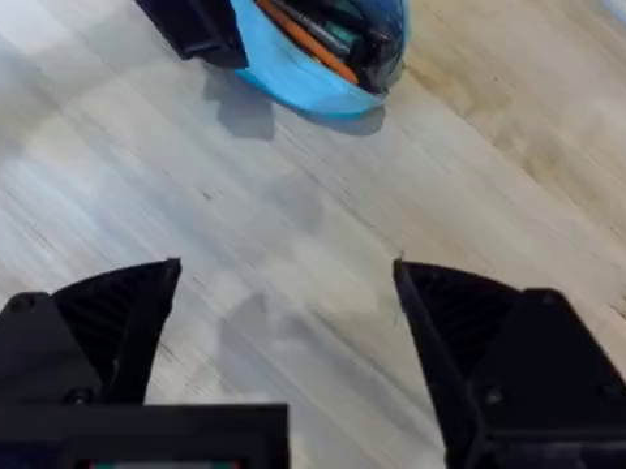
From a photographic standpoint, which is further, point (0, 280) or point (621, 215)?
point (621, 215)

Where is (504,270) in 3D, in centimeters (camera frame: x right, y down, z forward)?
(17.0, 3.2, 43.9)

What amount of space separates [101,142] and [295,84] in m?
0.19

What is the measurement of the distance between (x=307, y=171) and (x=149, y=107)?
16.0cm

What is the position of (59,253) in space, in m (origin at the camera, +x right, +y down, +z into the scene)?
(-0.231, 0.017, 0.421)

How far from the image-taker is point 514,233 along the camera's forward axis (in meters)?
0.44

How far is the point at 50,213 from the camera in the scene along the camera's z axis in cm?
42.4

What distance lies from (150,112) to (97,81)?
0.06 m

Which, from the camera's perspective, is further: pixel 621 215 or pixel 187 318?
pixel 621 215

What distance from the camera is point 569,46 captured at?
463 mm

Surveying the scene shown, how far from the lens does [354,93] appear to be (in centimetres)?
37.8

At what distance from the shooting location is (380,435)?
0.42 metres

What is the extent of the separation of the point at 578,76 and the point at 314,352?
35.5cm

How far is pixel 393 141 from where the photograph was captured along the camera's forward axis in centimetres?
44.6

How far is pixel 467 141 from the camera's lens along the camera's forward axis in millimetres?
449

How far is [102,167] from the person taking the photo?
1.411ft

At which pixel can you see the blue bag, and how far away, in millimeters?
[314, 65], 371 millimeters
